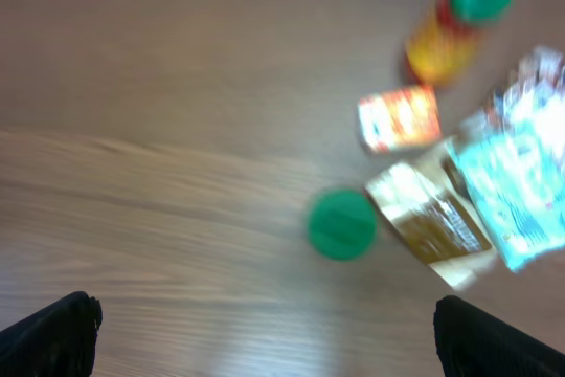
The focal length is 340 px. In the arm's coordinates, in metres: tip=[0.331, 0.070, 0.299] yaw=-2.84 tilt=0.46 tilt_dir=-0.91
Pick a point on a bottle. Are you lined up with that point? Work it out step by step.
Bottle: at (442, 45)
Spot straight below the gripper: (316, 223)
Error right in the picture ≈ 0.112 m
Error up in the picture ≈ 0.162 m
Picture right, in the arm's axes = (cos(yaw), sin(yaw)) = (cos(-2.84), sin(-2.84)) = (-0.955, -0.297)
Picture up, in the arm's axes = (-sin(yaw), cos(yaw)) = (0.297, -0.955)
Move = error right × picture right + error up × picture up = 0.112 × (-0.955, -0.297) + 0.162 × (0.297, -0.955) = (-0.059, -0.188) m
Target = tip + move = (0.331, 0.070) + (-0.059, -0.188) = (0.272, -0.118) m
Distance to move = √((-0.059)² + (-0.188)²) = 0.197 m
Lined up (within 0.02 m)? 0.197 ≥ 0.02, so no
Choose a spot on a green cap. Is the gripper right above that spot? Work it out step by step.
Green cap: at (342, 218)
Spot straight below the gripper: (316, 223)
Error right in the picture ≈ 0.025 m
Error up in the picture ≈ 0.006 m
Picture right, in the arm's axes = (cos(yaw), sin(yaw)) = (cos(-2.84), sin(-2.84)) = (-0.955, -0.297)
Picture up, in the arm's axes = (-sin(yaw), cos(yaw)) = (0.297, -0.955)
Move = error right × picture right + error up × picture up = 0.025 × (-0.955, -0.297) + 0.006 × (0.297, -0.955) = (-0.022, -0.013) m
Target = tip + move = (0.331, 0.070) + (-0.022, -0.013) = (0.309, 0.057) m
Distance to move = √((-0.022)² + (-0.013)²) = 0.026 m
Lined up (within 0.02 m)? 0.026 ≥ 0.02, so no
